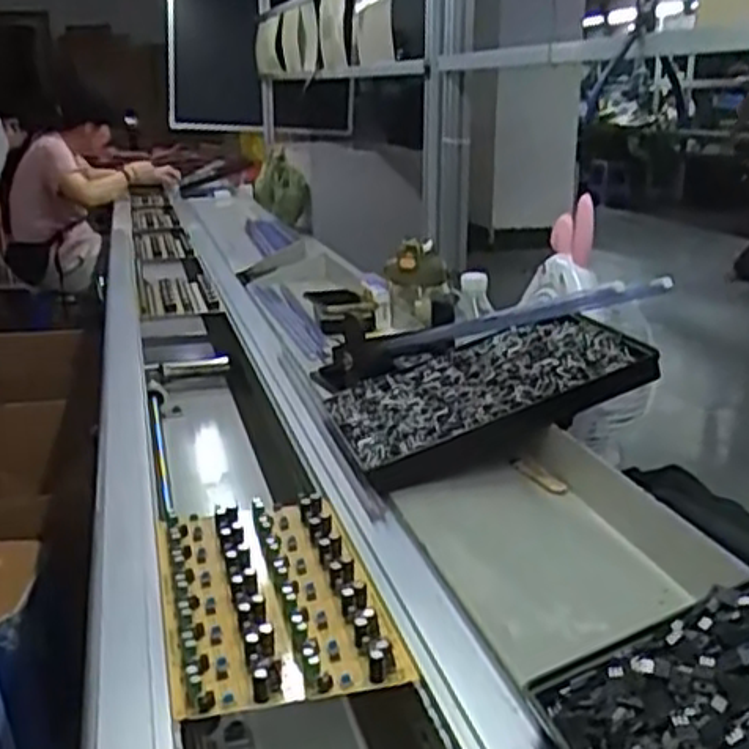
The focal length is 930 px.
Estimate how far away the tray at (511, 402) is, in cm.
88.8
